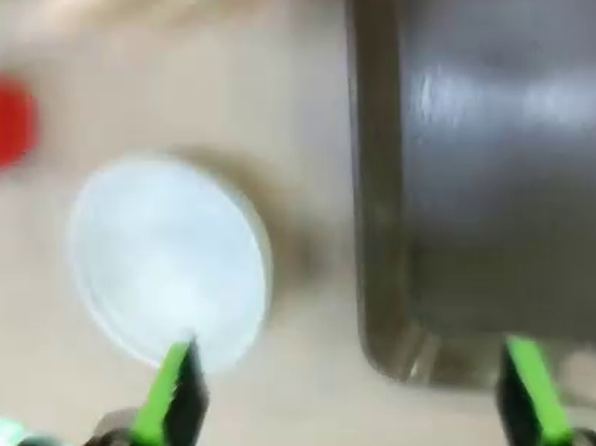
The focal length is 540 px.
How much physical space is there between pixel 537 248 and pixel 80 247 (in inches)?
10.20

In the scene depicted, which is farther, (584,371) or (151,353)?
(151,353)

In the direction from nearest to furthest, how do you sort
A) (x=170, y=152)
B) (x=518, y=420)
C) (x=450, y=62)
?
(x=518, y=420) < (x=450, y=62) < (x=170, y=152)

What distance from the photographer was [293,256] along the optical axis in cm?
28.9

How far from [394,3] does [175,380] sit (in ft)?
0.630

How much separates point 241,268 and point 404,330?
0.312 feet

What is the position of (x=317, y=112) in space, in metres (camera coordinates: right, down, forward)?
(0.009, -0.055, 0.264)

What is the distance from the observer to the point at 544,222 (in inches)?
9.27

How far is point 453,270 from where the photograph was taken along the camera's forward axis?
0.846 feet

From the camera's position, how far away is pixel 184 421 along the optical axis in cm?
11.8

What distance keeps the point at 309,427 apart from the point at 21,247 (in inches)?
9.53

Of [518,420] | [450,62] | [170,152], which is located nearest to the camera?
[518,420]

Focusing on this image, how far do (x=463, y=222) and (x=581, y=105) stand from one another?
79 millimetres

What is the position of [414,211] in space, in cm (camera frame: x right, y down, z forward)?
(5.7, -0.5, 25.6)

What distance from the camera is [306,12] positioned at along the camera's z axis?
252 mm

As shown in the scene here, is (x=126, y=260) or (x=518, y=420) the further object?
(x=126, y=260)

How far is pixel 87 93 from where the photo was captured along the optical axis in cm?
30.8

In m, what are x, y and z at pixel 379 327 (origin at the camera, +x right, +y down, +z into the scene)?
(0.040, 0.051, 0.259)

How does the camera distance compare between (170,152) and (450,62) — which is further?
(170,152)

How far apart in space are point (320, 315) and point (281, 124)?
10.6 centimetres

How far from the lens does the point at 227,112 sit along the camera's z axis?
0.280 meters

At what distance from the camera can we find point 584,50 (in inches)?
8.21

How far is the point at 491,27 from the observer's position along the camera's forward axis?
221 millimetres
